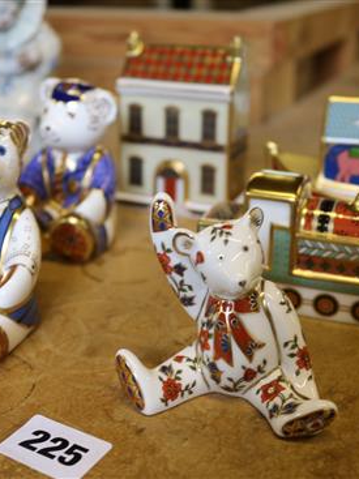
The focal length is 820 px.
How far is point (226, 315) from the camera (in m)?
0.302
